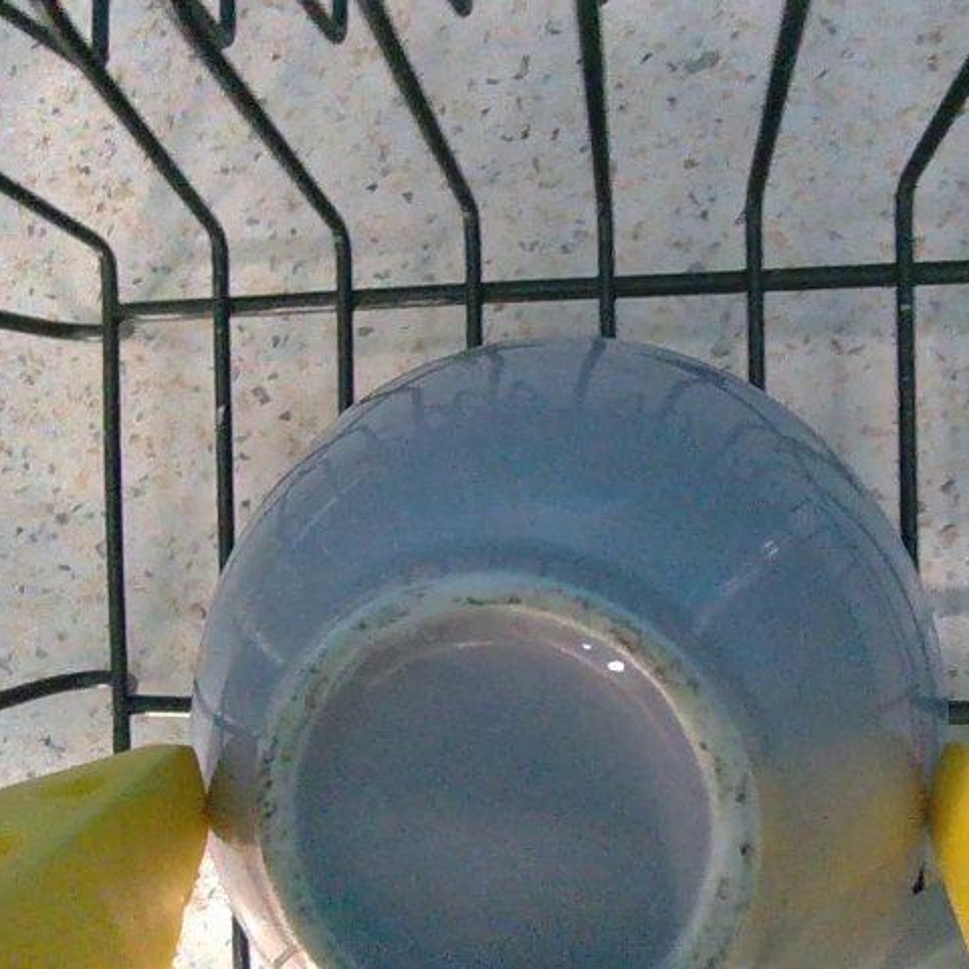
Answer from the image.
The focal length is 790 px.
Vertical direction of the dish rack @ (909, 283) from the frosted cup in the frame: up
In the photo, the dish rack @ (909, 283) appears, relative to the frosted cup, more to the right.
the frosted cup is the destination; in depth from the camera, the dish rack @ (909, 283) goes closer
